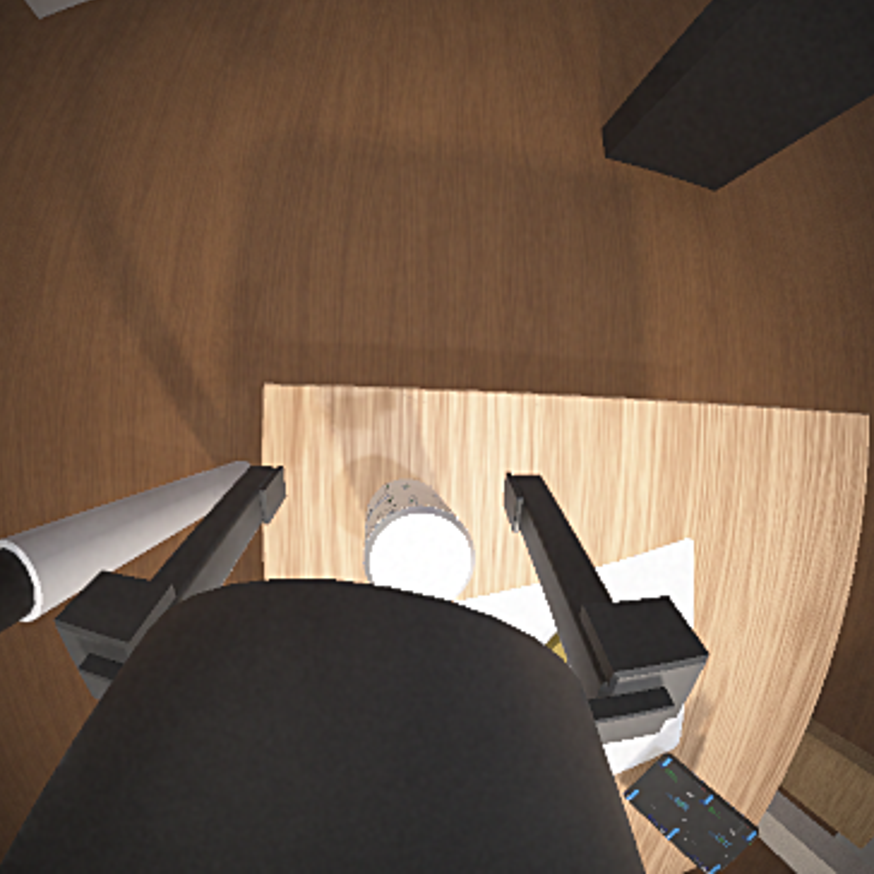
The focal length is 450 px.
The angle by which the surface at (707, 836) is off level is 62°.
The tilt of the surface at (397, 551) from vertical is 90°.
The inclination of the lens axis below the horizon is 82°.
